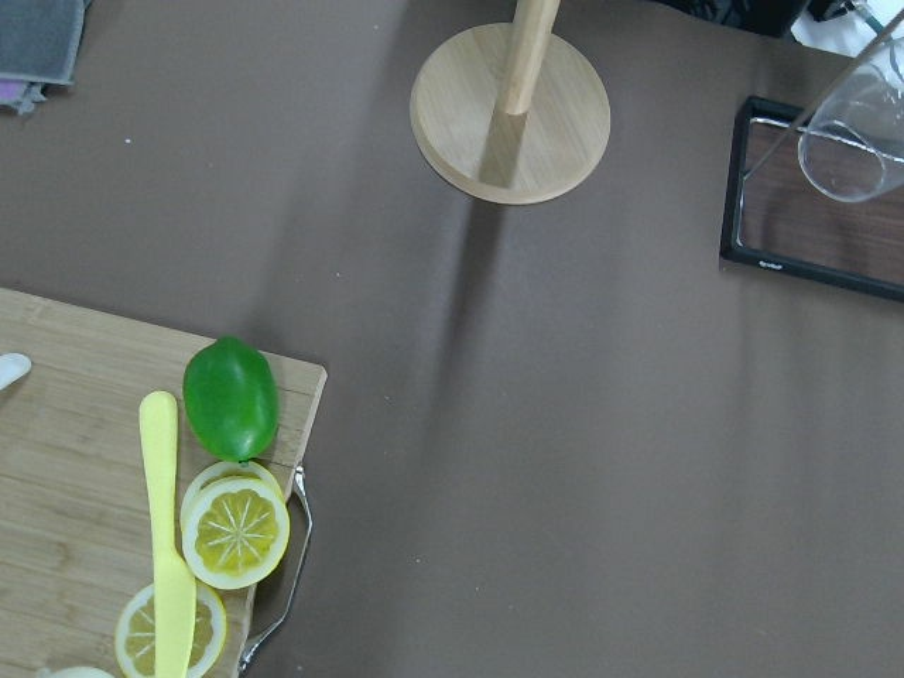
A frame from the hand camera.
<question>will need to grip the lemon slice @ (236, 519), how wide is it
(in meters) Leave out the unit.</question>
<answer>0.06</answer>
<question>what depth is the thin metal handle @ (259, 639) at
(in meters) Leave out the unit.</question>
<answer>0.37</answer>
<question>Kindly provide the distance between the lemon slice @ (236, 519) and the yellow knife @ (158, 413). (in meters) Leave out the unit.</question>
<answer>0.08</answer>
<question>What is the Euclidean distance between the thin metal handle @ (259, 639) and the wooden cutting board @ (74, 497)? (in meters) Leave out the unit.</question>
<answer>0.14</answer>
